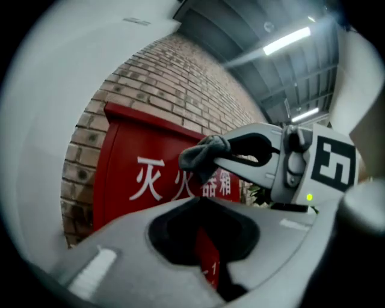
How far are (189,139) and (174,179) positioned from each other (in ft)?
0.272

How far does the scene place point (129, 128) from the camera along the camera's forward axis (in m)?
0.120

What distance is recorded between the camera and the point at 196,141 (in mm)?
192

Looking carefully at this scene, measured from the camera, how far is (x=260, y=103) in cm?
228.8

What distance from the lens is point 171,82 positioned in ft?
1.501

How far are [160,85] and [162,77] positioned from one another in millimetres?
85

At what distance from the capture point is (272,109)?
212.3cm

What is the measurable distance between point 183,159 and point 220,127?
57.8cm

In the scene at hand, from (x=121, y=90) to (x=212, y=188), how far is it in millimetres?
506

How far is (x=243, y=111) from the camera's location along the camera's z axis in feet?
3.567

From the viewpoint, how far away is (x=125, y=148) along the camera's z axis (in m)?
0.112

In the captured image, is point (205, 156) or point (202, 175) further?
point (202, 175)

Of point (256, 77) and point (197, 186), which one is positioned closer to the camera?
point (197, 186)

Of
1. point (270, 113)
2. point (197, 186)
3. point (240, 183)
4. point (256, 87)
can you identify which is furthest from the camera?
point (270, 113)

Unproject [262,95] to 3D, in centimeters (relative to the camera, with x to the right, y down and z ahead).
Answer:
(194.9, -168.9, 207.1)

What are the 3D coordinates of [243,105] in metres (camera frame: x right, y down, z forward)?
(0.687, -0.673, 1.152)

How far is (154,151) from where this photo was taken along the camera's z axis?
0.447 ft

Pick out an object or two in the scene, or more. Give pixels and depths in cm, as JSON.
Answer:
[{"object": "brick wall", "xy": [179, 78], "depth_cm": 50.7}]
